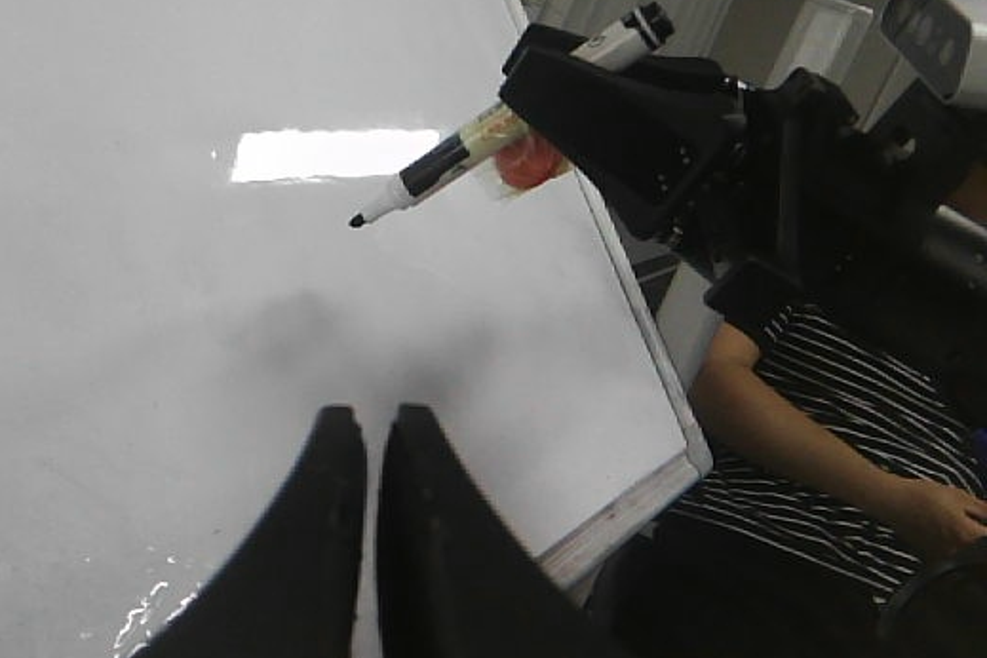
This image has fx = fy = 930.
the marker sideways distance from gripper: 90 mm right.
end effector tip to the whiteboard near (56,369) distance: 202 mm.
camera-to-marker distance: 309 mm.
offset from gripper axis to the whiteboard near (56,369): 97 mm left; 77 mm down.
